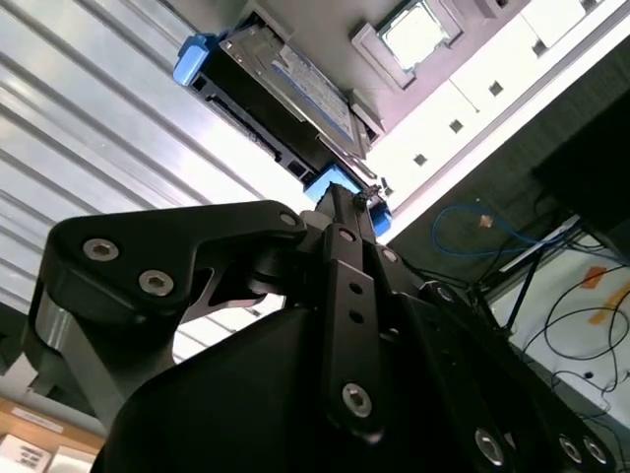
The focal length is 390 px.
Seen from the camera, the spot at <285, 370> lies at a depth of 72mm.
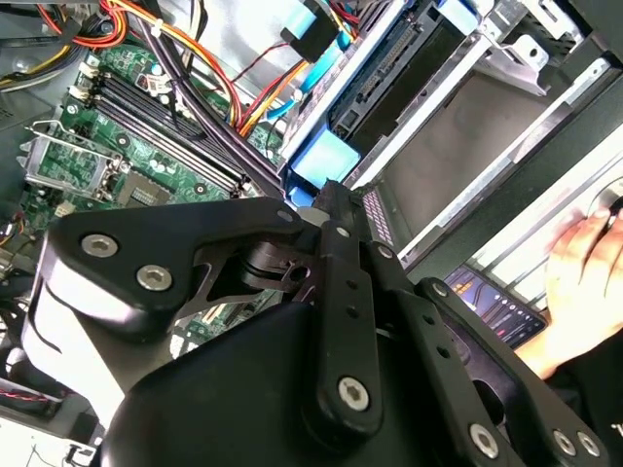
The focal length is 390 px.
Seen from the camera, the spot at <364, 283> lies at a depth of 95mm.
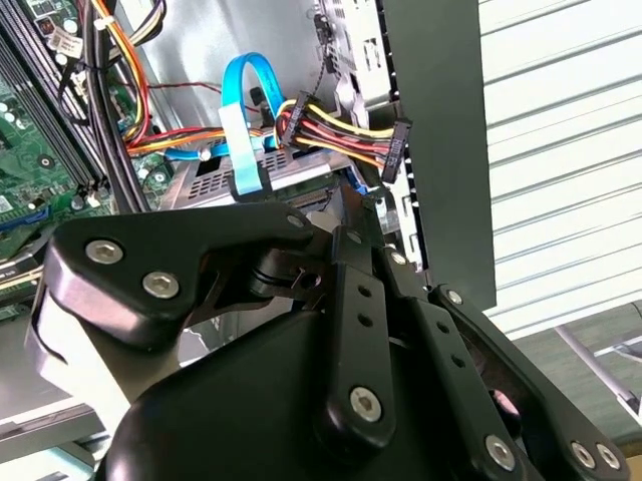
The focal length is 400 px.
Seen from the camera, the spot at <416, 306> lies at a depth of 101mm.
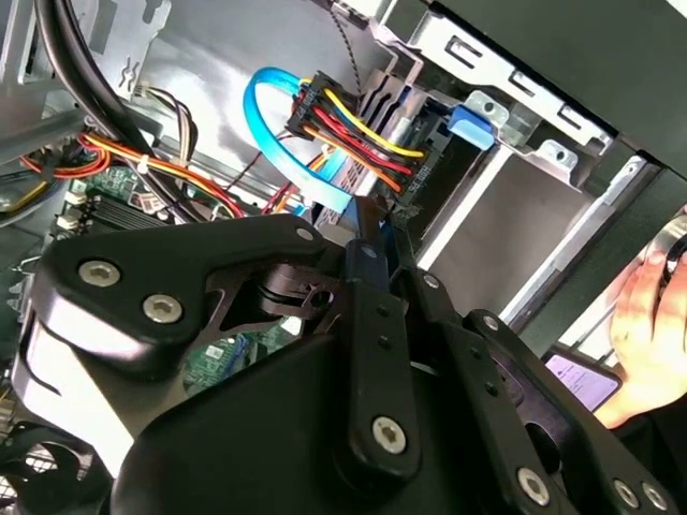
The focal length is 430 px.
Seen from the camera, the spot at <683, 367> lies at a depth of 358mm.
